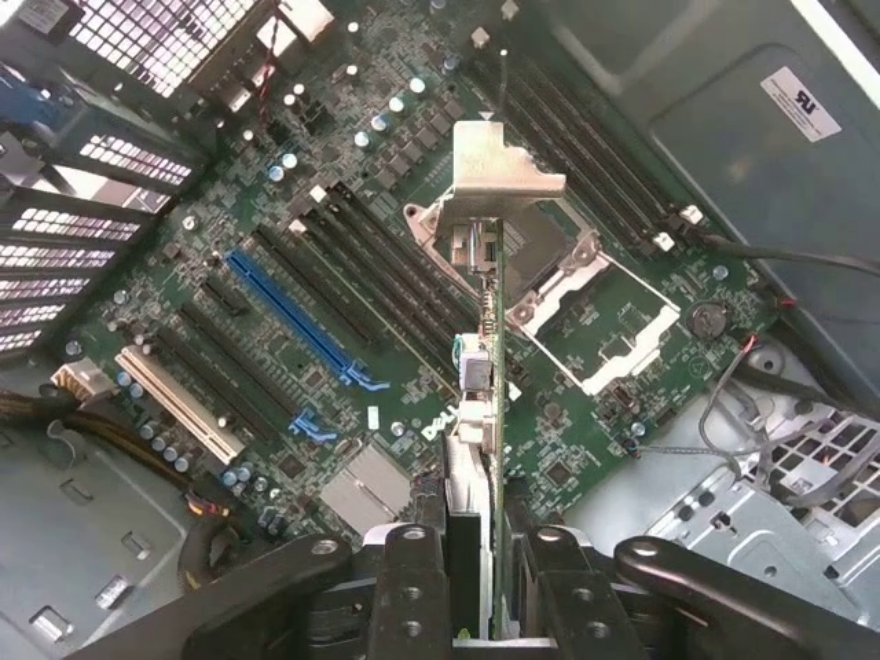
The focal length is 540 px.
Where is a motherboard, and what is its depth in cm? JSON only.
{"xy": [272, 336], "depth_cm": 31.0}
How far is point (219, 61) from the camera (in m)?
0.266
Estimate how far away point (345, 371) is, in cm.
30.0
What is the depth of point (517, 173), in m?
0.119
